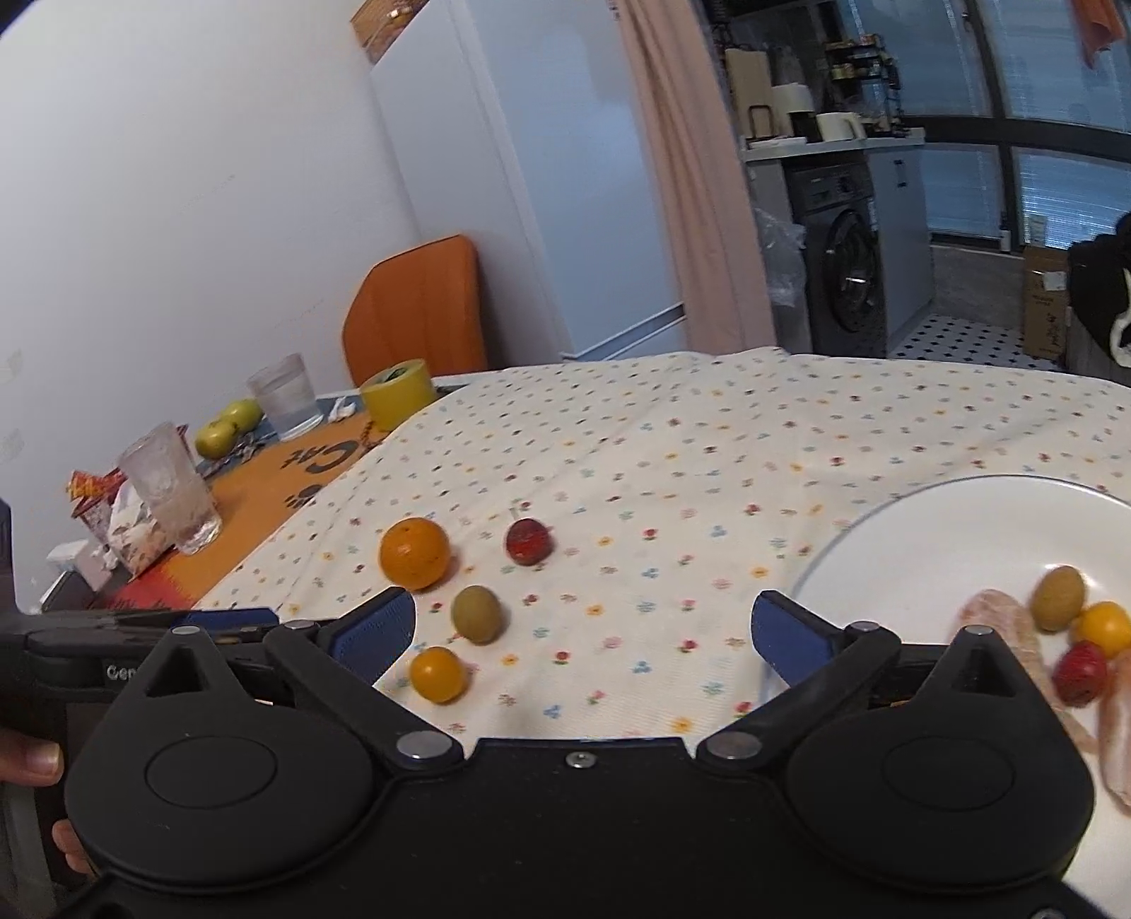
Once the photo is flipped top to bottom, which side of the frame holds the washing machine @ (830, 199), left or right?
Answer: right
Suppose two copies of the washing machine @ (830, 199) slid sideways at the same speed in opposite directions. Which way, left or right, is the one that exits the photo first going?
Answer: right
